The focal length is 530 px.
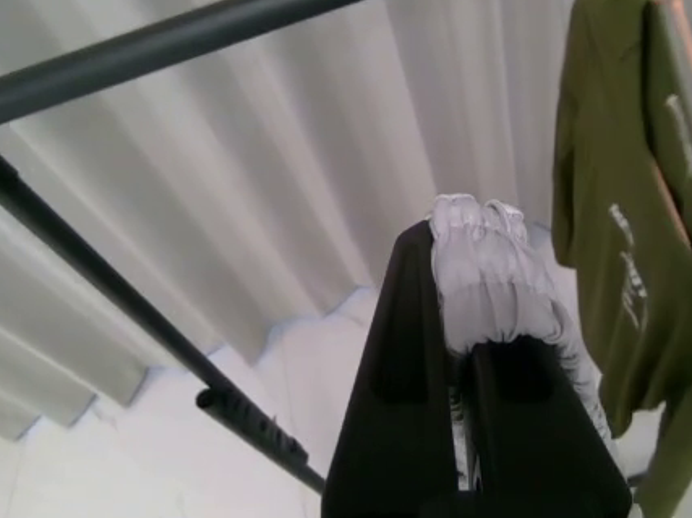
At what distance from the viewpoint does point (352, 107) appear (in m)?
1.076

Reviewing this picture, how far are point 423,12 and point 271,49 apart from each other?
28.9cm

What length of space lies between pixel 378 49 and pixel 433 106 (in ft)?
0.611

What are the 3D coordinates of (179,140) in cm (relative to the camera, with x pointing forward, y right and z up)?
(105.8, -32.2, 23.4)

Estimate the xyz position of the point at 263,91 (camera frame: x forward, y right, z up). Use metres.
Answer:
(1.001, -0.151, 0.316)

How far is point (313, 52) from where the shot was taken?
97.0 cm

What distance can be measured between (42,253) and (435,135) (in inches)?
35.46

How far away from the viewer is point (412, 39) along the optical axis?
3.251ft

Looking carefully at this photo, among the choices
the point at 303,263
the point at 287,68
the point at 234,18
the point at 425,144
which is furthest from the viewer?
the point at 303,263

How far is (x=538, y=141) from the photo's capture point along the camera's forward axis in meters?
1.226

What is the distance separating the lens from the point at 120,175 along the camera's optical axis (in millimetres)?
1082

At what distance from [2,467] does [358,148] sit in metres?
1.373

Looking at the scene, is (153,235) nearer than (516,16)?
No

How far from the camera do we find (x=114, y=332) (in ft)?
4.817

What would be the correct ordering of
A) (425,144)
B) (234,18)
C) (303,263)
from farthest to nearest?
(303,263), (425,144), (234,18)

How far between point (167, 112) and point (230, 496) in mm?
924

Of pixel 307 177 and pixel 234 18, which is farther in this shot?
pixel 307 177

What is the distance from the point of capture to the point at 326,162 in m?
1.140

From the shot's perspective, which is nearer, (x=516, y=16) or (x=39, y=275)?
(x=516, y=16)

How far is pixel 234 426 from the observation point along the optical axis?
0.657 m

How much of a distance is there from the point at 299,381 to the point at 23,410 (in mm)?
783

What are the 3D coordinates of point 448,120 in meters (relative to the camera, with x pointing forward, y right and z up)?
(1.145, 0.230, 0.308)

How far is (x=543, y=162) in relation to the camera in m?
1.268
